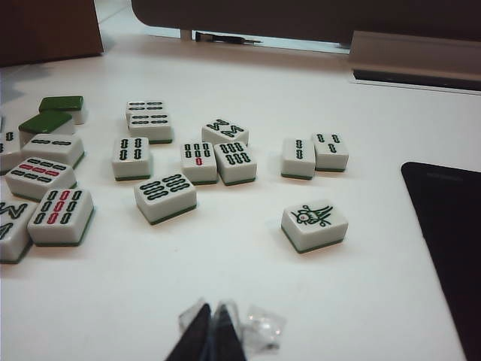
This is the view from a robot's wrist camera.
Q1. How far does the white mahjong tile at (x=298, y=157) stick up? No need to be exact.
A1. ~2 cm

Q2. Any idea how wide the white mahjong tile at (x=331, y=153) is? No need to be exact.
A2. ~3 cm

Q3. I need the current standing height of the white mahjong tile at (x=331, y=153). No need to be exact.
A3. ~2 cm

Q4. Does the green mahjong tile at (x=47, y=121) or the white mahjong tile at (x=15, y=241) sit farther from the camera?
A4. The green mahjong tile

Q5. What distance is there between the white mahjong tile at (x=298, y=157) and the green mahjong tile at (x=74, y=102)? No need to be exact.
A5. ~27 cm

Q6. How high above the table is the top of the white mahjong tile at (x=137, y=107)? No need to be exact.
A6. ~2 cm

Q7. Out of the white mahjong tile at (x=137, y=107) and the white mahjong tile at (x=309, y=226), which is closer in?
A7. The white mahjong tile at (x=309, y=226)

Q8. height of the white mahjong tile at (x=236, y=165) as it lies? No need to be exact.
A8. ~2 cm

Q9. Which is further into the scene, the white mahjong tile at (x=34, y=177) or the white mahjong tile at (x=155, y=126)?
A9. The white mahjong tile at (x=155, y=126)

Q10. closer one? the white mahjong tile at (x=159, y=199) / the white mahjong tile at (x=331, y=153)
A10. The white mahjong tile at (x=159, y=199)

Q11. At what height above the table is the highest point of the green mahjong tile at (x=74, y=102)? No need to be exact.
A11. ~2 cm

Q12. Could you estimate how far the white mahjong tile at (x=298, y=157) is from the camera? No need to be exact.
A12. ~34 cm

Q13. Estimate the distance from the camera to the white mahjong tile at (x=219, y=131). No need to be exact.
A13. ~37 cm

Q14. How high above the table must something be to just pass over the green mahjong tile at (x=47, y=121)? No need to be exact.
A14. ~2 cm

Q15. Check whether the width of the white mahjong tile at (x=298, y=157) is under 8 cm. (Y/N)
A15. Y

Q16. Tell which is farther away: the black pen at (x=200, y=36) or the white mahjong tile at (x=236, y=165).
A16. The black pen

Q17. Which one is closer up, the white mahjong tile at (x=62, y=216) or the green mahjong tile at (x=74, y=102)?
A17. The white mahjong tile

